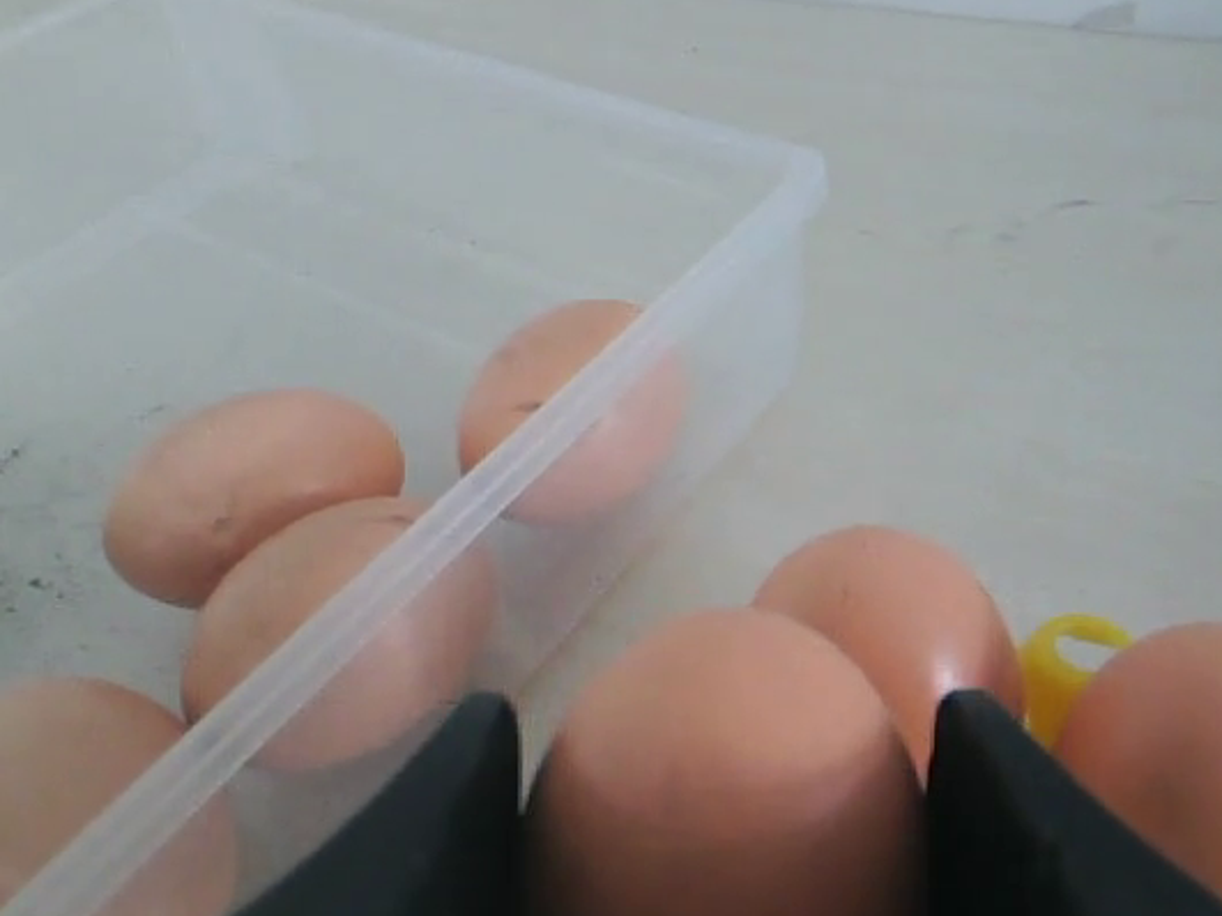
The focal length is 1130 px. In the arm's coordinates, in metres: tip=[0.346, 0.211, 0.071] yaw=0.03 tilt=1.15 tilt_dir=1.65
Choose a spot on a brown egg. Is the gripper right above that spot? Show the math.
Brown egg: pixel (716, 889)
Spot straight below the gripper: (726, 773)
Error right in the image: about 0.000 m
Error up in the image: about -0.022 m
Image right, in the arm's axes = (cos(yaw), sin(yaw)) = (cos(0.03), sin(0.03)) = (1.000, 0.030)
Image up, in the arm's axes = (-sin(yaw), cos(yaw)) = (-0.030, 1.000)
Move = error right * image right + error up * image up = 0.000 * (1.000, 0.030) + (-0.022) * (-0.030, 1.000) = (0.001, -0.022) m
New position = tip + move = (0.346, 0.211) + (0.001, -0.022) = (0.347, 0.189) m
Length of the move = sqrt(0.001^2 + (-0.022)^2) = 0.022 m
Lined up (within 0.02 m)? 0.022 >= 0.02, so no
